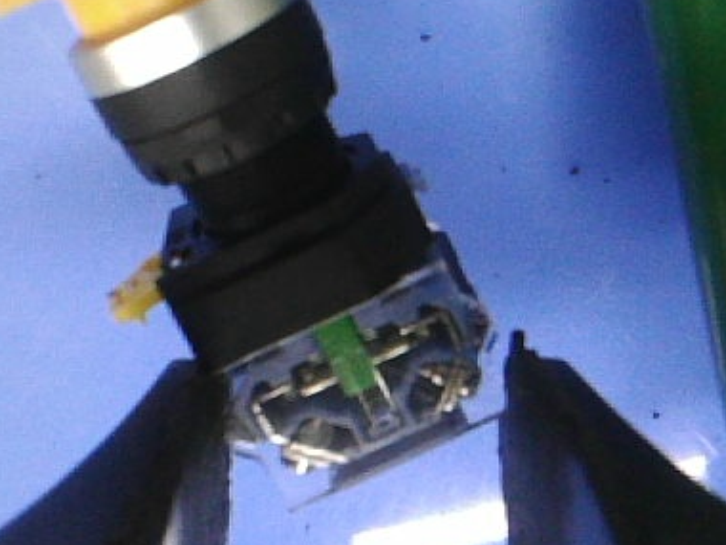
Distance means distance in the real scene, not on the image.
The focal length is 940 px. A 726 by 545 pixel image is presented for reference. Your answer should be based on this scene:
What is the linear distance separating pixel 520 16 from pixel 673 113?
46 millimetres

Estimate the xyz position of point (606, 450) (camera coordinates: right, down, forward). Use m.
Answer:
(0.023, 0.017, 0.090)

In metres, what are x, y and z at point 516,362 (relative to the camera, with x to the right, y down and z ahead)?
(0.019, 0.011, 0.115)

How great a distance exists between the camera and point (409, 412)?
0.120 meters

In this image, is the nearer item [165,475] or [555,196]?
[165,475]

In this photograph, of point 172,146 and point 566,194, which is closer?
point 172,146

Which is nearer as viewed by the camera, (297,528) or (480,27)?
(480,27)

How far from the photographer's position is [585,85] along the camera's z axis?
177 millimetres

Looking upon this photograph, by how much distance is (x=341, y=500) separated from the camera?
229 millimetres

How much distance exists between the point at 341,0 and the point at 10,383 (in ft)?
0.376

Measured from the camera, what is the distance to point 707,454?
0.215m

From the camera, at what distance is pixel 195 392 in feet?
0.340

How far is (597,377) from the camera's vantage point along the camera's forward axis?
20.7cm

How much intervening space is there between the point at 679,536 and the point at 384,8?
0.401 feet

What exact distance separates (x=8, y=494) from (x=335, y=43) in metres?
0.136

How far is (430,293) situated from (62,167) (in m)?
0.105

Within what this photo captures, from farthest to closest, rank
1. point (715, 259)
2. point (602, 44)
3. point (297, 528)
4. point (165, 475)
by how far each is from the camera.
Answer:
point (297, 528)
point (602, 44)
point (715, 259)
point (165, 475)

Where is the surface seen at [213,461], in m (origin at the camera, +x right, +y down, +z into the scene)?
(-0.016, 0.020, 0.102)

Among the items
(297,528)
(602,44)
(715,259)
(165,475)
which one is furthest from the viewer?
(297,528)

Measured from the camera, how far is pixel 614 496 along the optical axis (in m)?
0.082

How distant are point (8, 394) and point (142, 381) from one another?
31 millimetres

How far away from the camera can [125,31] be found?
9.9cm

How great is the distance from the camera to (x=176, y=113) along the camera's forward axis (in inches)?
3.99
